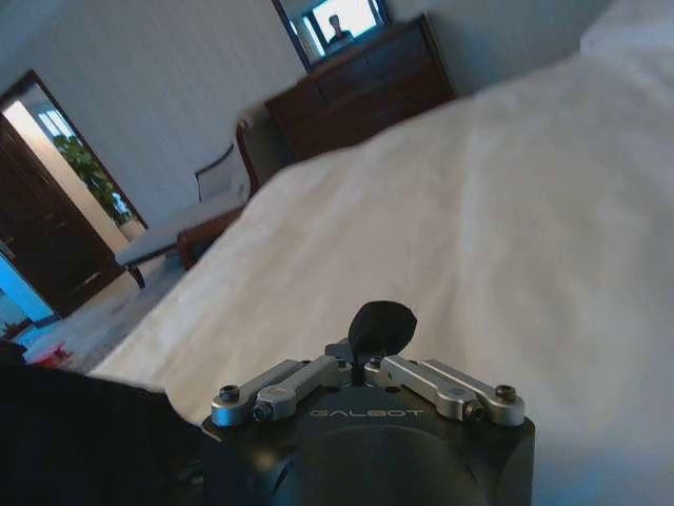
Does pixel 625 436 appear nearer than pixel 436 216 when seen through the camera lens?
Yes

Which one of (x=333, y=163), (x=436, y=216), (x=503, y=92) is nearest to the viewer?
(x=436, y=216)

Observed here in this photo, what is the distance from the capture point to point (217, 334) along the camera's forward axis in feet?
1.841

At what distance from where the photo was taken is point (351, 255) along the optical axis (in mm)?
576

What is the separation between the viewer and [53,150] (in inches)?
173.26

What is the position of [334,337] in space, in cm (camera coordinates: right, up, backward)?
(0.2, -8.4, -42.8)

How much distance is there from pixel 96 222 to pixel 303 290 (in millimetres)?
4900

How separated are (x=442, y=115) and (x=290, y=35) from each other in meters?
2.295

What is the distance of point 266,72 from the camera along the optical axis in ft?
10.327

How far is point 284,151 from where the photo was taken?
10.403 ft

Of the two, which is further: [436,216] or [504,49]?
[504,49]

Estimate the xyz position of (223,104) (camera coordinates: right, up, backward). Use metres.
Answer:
(-0.890, 1.247, -3.371)

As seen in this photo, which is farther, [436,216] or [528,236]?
[436,216]

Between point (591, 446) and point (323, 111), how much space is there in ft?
8.899

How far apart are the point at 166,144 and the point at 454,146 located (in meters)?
3.468

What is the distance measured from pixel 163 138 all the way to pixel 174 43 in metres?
0.812

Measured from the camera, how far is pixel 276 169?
119.80 inches

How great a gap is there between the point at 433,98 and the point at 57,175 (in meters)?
4.038

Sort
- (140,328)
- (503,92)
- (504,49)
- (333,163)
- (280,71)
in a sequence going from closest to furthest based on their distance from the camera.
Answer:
1. (140,328)
2. (503,92)
3. (333,163)
4. (504,49)
5. (280,71)

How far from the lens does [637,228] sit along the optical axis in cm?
34.4

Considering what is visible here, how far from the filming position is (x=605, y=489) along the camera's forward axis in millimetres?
209

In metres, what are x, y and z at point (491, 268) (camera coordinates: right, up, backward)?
(0.152, -0.011, -0.394)

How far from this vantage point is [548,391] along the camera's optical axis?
0.872 feet
